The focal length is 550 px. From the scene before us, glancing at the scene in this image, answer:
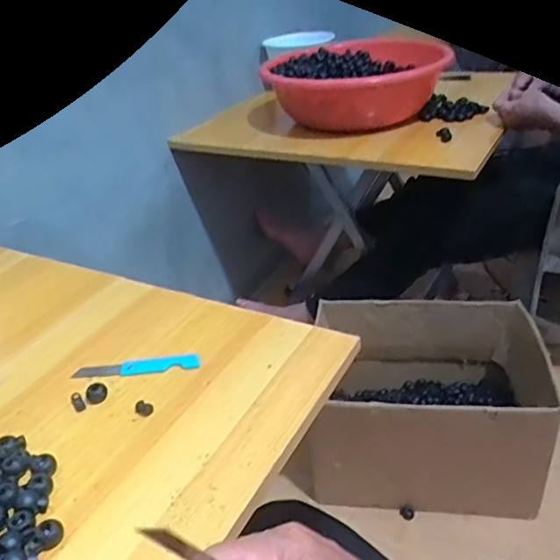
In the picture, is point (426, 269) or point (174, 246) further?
point (426, 269)

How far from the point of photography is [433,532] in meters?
0.88

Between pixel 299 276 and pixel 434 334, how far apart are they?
426 mm

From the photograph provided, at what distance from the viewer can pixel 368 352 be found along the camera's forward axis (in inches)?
43.81

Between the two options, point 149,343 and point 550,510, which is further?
point 550,510

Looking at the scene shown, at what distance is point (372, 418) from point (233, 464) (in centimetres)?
43.9

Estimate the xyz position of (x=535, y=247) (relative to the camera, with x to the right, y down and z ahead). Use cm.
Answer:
(46.8, -6.0, 100.6)

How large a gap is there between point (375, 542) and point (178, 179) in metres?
0.77

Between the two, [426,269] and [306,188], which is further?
[426,269]

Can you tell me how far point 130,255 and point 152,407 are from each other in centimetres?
69.1

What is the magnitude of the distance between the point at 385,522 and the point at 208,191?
0.73m

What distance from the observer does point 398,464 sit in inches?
33.48

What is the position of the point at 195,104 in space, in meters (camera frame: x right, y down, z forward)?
(-0.173, -0.360, 1.124)

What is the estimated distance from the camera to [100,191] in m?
0.99

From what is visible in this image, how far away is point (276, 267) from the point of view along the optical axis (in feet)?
4.52

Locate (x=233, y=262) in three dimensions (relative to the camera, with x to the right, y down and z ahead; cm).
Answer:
(-11.5, -4.2, 135.2)

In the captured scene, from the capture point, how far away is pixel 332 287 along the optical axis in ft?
4.18

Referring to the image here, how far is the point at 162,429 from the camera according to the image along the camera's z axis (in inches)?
17.18

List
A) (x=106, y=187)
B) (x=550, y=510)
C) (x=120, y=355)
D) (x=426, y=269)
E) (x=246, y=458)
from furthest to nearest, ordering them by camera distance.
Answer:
(x=426, y=269), (x=106, y=187), (x=550, y=510), (x=120, y=355), (x=246, y=458)

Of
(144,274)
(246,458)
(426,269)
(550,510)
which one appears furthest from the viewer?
(426,269)

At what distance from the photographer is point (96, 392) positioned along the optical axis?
1.558 ft

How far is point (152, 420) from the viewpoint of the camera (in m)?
0.45

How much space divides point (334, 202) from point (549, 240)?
0.41 metres
